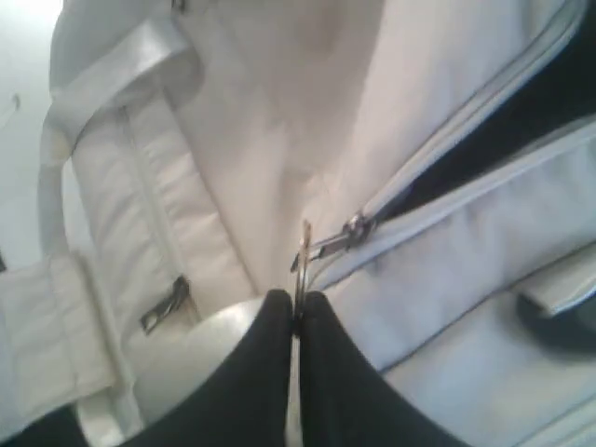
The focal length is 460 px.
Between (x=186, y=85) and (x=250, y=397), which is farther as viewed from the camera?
(x=186, y=85)

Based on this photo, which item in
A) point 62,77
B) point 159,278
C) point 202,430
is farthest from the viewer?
point 62,77

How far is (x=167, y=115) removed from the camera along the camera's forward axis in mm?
331

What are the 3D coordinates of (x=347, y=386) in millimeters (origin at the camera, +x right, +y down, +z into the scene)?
(8, 30, 76)

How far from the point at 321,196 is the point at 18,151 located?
0.305m

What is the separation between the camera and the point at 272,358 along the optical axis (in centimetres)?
8.4

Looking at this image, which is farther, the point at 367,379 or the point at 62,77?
the point at 62,77

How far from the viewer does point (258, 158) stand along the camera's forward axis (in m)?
0.329

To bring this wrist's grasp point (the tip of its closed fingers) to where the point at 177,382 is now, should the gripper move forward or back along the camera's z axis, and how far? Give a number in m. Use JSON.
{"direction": "forward", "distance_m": 0.131}

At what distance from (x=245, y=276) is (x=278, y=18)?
0.207 meters

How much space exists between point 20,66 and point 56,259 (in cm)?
23.0

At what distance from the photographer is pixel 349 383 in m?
0.076

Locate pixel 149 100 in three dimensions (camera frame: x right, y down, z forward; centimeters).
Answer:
(-10.7, -7.5, 33.4)

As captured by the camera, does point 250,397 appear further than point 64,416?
No

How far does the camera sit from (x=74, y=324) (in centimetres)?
34.7

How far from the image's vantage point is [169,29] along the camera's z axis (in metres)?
0.325

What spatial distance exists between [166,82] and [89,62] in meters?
0.058

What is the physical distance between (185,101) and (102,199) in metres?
0.094

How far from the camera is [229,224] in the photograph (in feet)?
1.016

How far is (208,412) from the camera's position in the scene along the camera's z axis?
0.066m

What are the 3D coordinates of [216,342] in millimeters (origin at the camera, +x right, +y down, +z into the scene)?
(-43, 75, 249)

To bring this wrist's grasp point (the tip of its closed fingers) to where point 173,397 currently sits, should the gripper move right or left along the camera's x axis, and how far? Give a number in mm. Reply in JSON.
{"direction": "left", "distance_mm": 66}

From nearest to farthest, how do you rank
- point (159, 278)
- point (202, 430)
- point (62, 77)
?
1. point (202, 430)
2. point (159, 278)
3. point (62, 77)

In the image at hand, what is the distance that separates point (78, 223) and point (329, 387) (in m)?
0.365

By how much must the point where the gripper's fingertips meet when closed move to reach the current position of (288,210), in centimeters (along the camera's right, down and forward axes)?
(-0.5, -2.7, 18.8)

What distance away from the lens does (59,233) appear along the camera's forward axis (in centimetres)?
38.5

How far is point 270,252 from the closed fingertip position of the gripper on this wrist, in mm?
179
